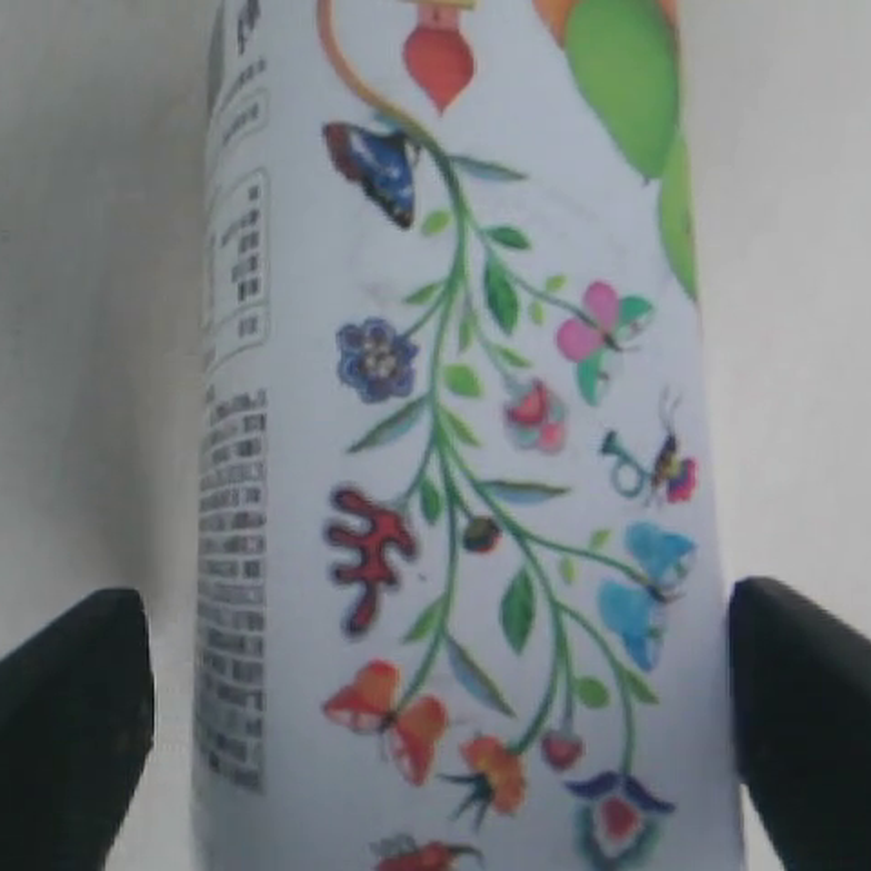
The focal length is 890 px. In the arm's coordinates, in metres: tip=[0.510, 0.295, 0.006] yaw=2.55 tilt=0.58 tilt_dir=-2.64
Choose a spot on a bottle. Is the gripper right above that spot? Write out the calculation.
Bottle: pixel (459, 666)
Going straight down, the gripper lands at: (438, 650)
Gap right in the picture ≈ -0.009 m (as if seen from straight overhead; perspective puts the point's pixel right of the landing spot)
Gap up in the picture ≈ 0.004 m
Picture right, in the arm's axes = (cos(yaw), sin(yaw)) = (cos(2.55), sin(2.55)) = (-0.830, 0.558)
Picture up, in the arm's axes = (-sin(yaw), cos(yaw)) = (-0.558, -0.830)
Move = gap right × picture right + gap up × picture up = -0.009 × (-0.830, 0.558) + 0.004 × (-0.558, -0.830) = (0.005, -0.008) m
New position = tip + move = (0.510, 0.295) + (0.005, -0.008) = (0.515, 0.287) m
Distance to move = √(0.005² + (-0.008)²) = 0.009 m
Lined up (within 0.02 m)? 0.009 < 0.02, so yes
